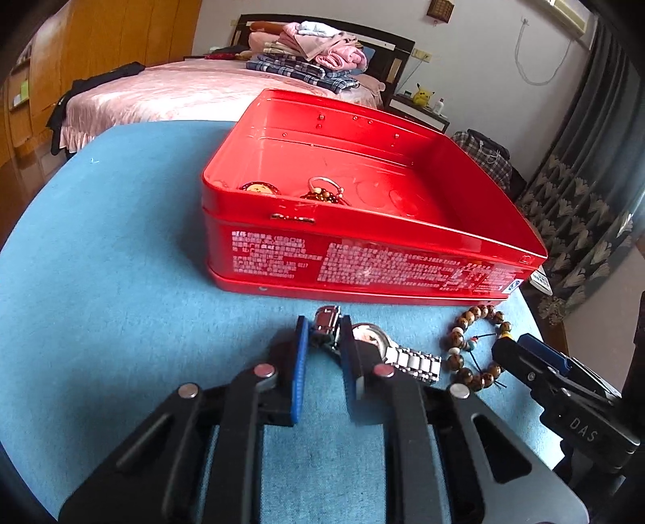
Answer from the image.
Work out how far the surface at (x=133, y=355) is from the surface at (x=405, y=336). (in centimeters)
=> about 15.5 centimeters
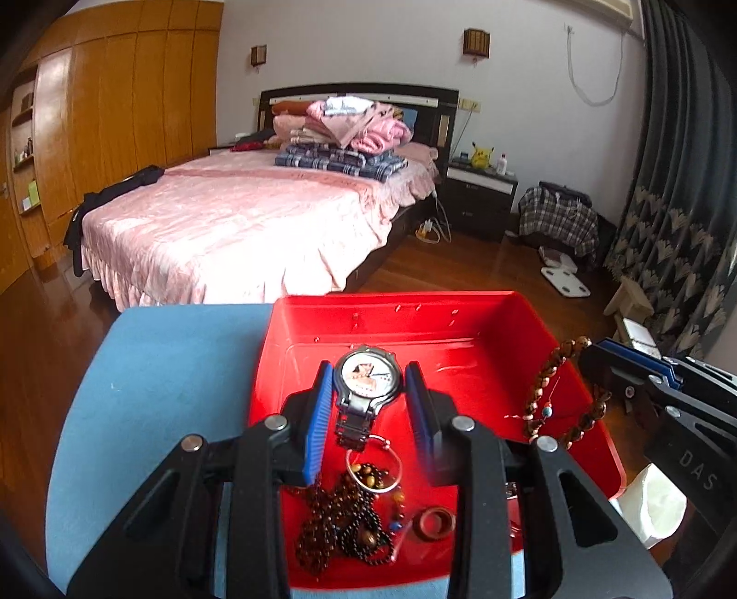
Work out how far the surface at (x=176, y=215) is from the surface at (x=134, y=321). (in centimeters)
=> about 56.9 centimeters
